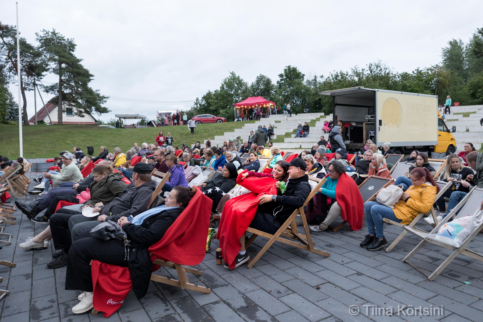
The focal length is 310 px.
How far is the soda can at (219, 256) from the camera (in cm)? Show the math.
Endpoints: (218, 248), (219, 264)
True size ≈ 20.3 cm
Size in the image = √((219 − 218)² + (264 − 248)²) = 16 px
Depth = focal length × true size / size in the image = 310 × 20.3 / 16 = 393.3 cm
